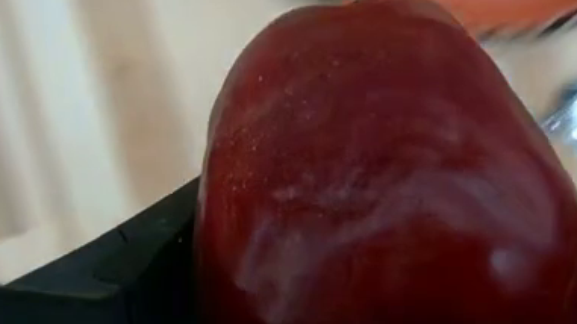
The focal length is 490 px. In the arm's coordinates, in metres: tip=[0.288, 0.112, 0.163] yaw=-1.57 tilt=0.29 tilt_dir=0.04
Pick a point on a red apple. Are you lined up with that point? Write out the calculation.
Red apple: pixel (394, 179)
Going straight down, the gripper lands at: (370, 188)
Offset right in the image ≈ 0.000 m
Offset up in the image ≈ 0.012 m
Image right, in the arm's axes = (cos(yaw), sin(yaw)) = (cos(-1.57), sin(-1.57)) = (0.001, -1.000)
Image up, in the arm's axes = (-sin(yaw), cos(yaw)) = (1.000, 0.001)
Move = offset right × image right + offset up × image up = 0.000 × (0.001, -1.000) + 0.012 × (1.000, 0.001) = (0.012, 0.000) m
Goal = tip + move = (0.288, 0.112) + (0.012, 0.000) = (0.300, 0.112) m
Length of the move = √(0.012² + 0.000²) = 0.012 m
Lined up (within 0.02 m)? 0.012 < 0.02, so yes
